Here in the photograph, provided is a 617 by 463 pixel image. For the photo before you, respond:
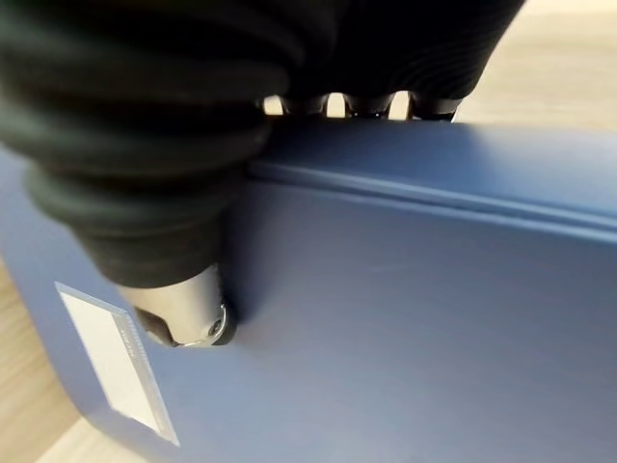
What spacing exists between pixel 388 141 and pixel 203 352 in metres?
0.093

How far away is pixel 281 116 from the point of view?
0.087m

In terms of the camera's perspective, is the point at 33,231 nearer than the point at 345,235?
No

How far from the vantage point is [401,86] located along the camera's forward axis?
0.261 feet

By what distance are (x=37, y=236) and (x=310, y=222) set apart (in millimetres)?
136

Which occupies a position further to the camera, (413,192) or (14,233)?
(14,233)

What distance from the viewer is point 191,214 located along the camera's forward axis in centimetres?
6.2

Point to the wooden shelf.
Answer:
(29, 424)

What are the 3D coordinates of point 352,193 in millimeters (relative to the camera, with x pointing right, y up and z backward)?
(13, 11, -66)

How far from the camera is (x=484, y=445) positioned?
7.9 cm

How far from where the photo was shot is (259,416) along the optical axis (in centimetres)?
11.6

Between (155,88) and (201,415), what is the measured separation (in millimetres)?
137

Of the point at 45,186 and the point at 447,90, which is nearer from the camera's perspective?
the point at 45,186

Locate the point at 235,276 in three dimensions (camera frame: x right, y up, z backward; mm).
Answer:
(-17, -9, -89)

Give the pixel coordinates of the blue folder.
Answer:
(406,317)

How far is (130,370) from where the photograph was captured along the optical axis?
0.510 feet

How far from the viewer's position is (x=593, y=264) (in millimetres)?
52

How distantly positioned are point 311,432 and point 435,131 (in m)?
0.104

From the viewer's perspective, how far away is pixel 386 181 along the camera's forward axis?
63mm
